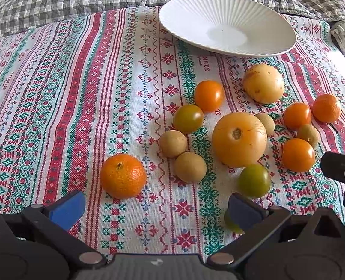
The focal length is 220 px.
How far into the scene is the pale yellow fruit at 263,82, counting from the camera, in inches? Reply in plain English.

Depth: 9.1 inches.

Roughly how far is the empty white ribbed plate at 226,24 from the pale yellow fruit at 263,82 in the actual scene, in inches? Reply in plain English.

About 6.8 inches, straight-line.

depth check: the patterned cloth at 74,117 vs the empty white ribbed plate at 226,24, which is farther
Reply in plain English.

My answer is the empty white ribbed plate.

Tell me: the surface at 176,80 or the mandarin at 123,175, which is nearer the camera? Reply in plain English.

The mandarin at 123,175 is closest.

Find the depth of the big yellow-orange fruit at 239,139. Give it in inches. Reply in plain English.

Roughly 7.2 inches.

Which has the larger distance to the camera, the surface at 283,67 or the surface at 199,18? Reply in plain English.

The surface at 199,18 is deeper.

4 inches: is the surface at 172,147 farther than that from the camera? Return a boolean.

True

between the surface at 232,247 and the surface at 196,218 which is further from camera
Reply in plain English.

The more distant is the surface at 196,218.

